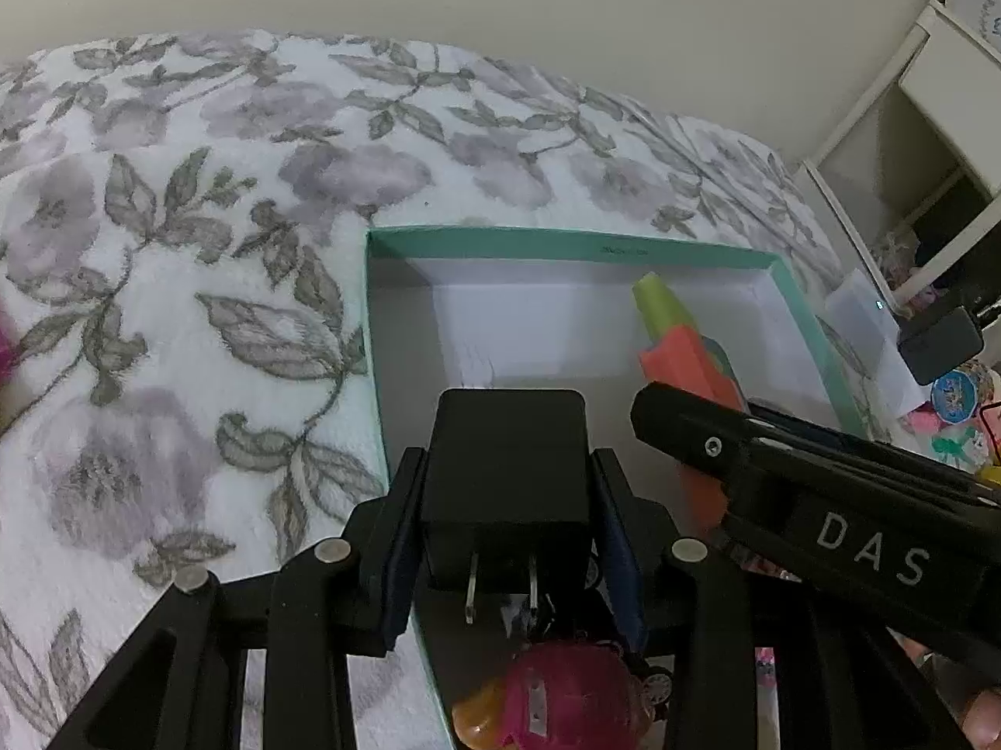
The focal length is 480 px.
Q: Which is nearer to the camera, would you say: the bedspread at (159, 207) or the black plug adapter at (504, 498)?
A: The black plug adapter
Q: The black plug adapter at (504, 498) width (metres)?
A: Roughly 0.035 m
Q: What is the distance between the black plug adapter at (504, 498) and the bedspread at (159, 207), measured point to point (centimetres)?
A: Roughly 18.8 cm
